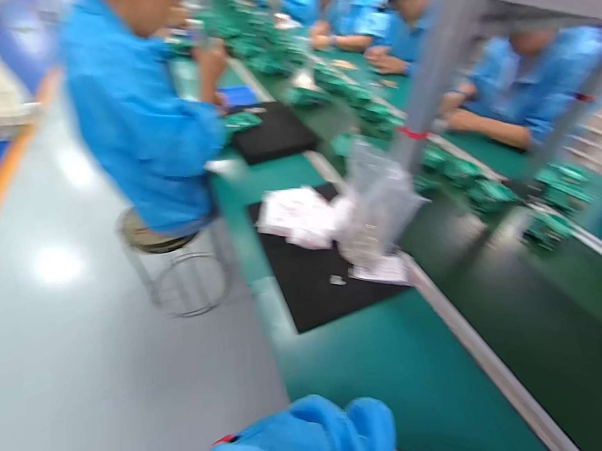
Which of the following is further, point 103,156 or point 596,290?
point 103,156

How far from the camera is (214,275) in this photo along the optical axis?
1265 mm

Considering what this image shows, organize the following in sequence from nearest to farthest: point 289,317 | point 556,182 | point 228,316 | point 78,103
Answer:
1. point 289,317
2. point 78,103
3. point 556,182
4. point 228,316

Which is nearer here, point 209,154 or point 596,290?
point 596,290

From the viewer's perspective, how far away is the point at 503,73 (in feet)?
3.184

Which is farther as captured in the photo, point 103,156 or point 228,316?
point 228,316

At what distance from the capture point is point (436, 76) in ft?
3.839

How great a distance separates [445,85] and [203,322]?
1.769m

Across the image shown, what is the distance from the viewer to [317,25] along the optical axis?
184.3 cm

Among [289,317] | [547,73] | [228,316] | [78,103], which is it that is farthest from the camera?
[228,316]

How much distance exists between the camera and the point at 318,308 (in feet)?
1.712

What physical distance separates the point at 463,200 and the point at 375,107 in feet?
1.724

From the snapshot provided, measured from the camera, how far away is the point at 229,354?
180.7cm

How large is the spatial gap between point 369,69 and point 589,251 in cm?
122.7

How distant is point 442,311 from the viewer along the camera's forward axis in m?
0.520

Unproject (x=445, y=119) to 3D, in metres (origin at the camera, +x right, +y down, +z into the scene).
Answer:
(0.515, -0.376, 1.019)

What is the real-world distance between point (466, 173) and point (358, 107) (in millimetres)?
496

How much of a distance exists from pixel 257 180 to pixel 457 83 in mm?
873

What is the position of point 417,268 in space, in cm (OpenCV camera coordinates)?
(23.7, 8.7, 58.4)

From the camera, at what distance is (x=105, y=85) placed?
61.7cm

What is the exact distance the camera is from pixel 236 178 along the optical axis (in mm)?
868

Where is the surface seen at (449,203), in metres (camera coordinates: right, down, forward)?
(0.395, -0.059, 0.764)

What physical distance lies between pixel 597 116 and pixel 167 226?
70.78 inches
